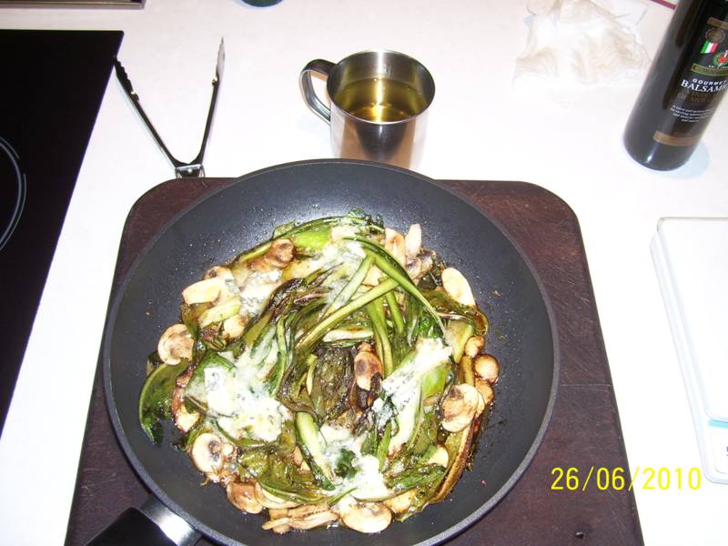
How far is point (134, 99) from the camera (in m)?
0.65
